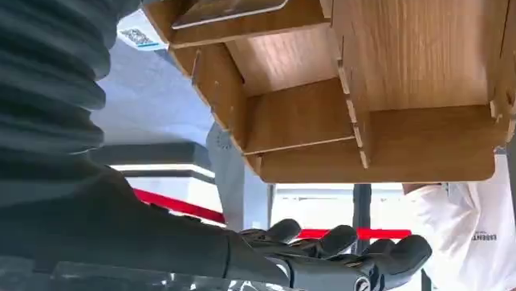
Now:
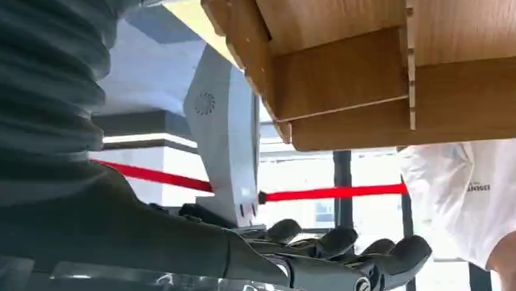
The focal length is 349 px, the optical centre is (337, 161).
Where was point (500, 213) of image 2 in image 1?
[506, 266]
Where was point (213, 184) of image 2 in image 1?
[226, 215]
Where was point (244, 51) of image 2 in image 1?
[211, 91]
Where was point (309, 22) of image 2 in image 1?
[274, 68]
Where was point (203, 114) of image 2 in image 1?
[224, 147]
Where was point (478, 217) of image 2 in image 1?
[483, 267]
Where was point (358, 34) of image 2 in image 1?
[318, 81]
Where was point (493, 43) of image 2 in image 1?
[442, 93]
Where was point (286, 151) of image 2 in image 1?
[307, 189]
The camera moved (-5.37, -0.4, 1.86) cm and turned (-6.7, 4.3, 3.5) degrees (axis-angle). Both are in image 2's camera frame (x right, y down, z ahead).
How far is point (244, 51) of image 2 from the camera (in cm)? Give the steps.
Match in image 1: (211, 91)
Lens distortion: small
With the camera's turn undone = (211, 91) rotated by (6.7, -4.3, -3.5) degrees = (170, 54)
Shift in x = 170 − 244 = -74 px
Pixels from centre = 170 − 337 = -167 px
Depth = (focal length × move right − pixels from centre × move ahead) / shift = (349 × (-5.37) − (-167) × 1.86) / (-74) = (-1874.13 − (-310.62)) / (-74) = -1563.51 / (-74) = 21.1 cm
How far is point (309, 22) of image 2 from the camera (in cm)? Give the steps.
Match in image 1: (274, 68)
Lens distortion: small
With the camera's turn undone = (274, 68) rotated by (6.7, -4.3, -3.5) degrees = (236, 26)
Shift in x = 236 − 309 = -73 px
Pixels from centre = 236 − 337 = -101 px
Depth = (focal length × move right − pixels from centre × move ahead) / shift = (349 × (-5.37) − (-101) × 1.86) / (-73) = (-1874.13 − (-187.86)) / (-73) = -1686.27 / (-73) = 23.1 cm
